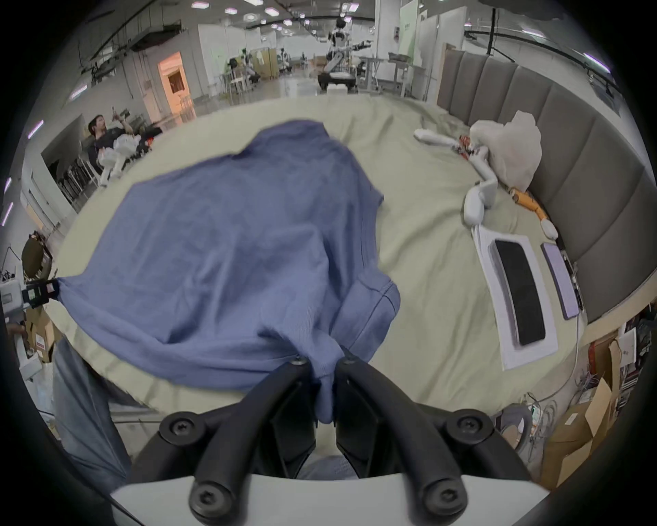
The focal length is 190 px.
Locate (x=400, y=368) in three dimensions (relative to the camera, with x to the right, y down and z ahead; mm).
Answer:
(69, 101, 162)

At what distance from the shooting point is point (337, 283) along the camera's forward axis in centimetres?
20.3

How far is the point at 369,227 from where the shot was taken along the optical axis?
0.809 feet

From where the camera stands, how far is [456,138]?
431 millimetres

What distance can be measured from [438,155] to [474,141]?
166 mm

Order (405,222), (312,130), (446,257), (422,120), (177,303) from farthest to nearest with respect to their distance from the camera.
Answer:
1. (422,120)
2. (312,130)
3. (405,222)
4. (446,257)
5. (177,303)

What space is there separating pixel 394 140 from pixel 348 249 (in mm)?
347

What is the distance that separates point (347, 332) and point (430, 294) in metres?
0.11

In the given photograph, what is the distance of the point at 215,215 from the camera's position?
269 millimetres

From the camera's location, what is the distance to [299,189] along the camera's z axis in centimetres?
28.4

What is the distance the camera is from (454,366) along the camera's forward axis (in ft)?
0.52

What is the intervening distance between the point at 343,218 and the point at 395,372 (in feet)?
0.61

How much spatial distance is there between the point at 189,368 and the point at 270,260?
0.15 meters

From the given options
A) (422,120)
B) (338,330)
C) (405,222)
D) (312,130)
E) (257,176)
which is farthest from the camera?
(422,120)

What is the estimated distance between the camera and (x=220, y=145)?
1.380 ft

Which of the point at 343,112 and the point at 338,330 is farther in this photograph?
the point at 343,112

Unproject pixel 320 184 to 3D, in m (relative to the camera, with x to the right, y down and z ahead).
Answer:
(-0.013, -0.122, 0.285)

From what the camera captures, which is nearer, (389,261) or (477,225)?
(389,261)

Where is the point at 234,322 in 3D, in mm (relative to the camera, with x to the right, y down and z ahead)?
(-97, 61, 180)

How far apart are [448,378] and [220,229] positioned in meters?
0.34

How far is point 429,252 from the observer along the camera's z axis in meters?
0.23

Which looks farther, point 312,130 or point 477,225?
point 312,130

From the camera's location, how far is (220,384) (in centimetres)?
14.5
